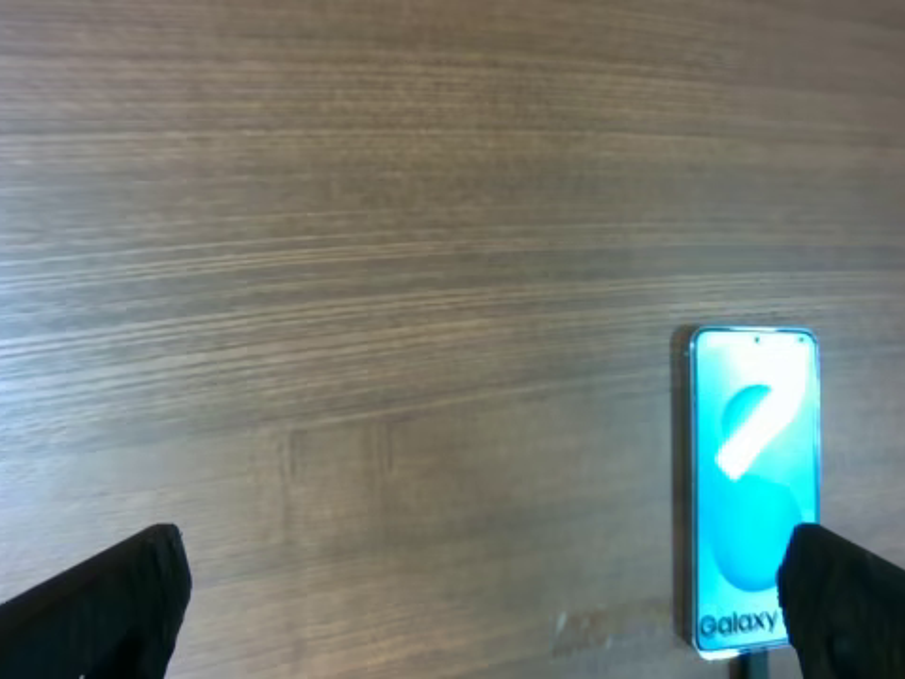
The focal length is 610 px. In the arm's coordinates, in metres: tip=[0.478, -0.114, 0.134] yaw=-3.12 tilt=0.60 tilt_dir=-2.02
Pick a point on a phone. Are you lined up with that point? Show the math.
Phone: pixel (755, 364)
Where the gripper would land, going straight down: (372, 454)
Offset right in the picture ~ 0.173 m
Offset up in the picture ~ 0.037 m
Picture right, in the arm's axes = (cos(yaw), sin(yaw)) = (cos(-3.12), sin(-3.12)) = (-1.000, -0.022)
Picture up, in the arm's axes = (-sin(yaw), cos(yaw)) = (0.022, -1.000)
Move = offset right * picture right + offset up * picture up = 0.173 * (-1.000, -0.022) + 0.037 * (0.022, -1.000) = (-0.172, -0.041) m
Goal = tip + move = (0.478, -0.114) + (-0.172, -0.041) = (0.306, -0.155) m
Distance to move = sqrt((-0.172)**2 + (-0.041)**2) = 0.177 m
Lined up (within 0.02 m)? 0.177 >= 0.02, so no
